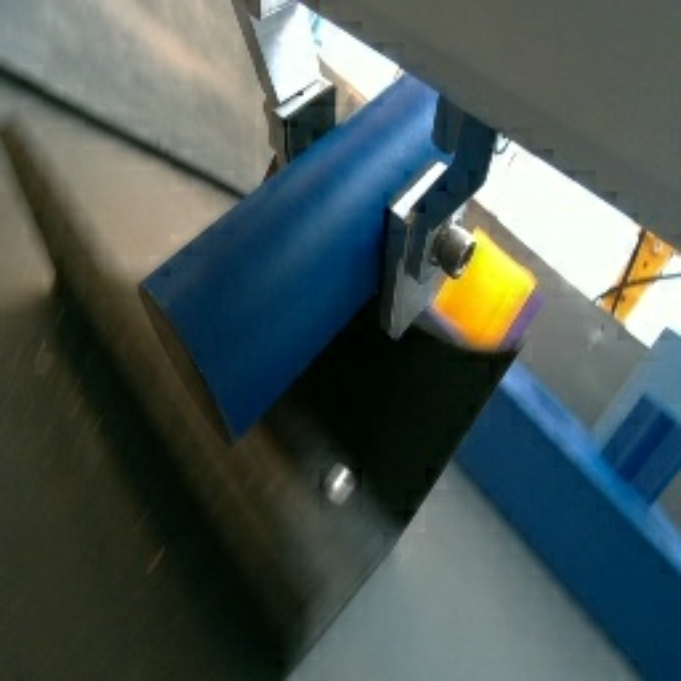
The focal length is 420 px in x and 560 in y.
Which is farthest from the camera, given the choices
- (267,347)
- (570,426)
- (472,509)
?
(570,426)

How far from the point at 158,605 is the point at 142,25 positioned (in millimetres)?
329

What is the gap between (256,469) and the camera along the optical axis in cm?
12.9

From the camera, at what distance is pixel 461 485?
0.252m

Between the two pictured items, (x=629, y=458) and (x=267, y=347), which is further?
(x=629, y=458)

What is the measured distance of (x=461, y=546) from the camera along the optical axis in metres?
0.198

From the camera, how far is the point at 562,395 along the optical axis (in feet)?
1.661

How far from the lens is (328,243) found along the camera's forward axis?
10.5 centimetres

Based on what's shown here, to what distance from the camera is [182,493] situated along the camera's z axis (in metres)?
0.110

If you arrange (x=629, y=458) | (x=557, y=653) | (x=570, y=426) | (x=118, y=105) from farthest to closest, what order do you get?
(x=570, y=426) → (x=629, y=458) → (x=118, y=105) → (x=557, y=653)

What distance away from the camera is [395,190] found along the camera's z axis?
114 mm

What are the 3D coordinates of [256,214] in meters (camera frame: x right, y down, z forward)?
(-0.019, -0.024, 0.103)

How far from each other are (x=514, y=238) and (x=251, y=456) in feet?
1.704

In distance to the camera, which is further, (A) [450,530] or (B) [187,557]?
(A) [450,530]

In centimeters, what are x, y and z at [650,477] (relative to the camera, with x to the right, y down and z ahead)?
(23.2, 7.5, 30.0)

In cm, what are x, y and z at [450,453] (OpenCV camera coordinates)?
(4.2, 3.0, 14.9)

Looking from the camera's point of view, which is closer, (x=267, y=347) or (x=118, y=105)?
(x=267, y=347)

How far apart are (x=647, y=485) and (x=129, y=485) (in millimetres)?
347

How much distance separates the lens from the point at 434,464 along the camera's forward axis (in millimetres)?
150

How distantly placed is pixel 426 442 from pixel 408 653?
0.052m

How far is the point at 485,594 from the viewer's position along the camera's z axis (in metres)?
0.181

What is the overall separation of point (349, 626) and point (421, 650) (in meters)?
0.029

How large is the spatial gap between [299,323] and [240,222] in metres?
0.024
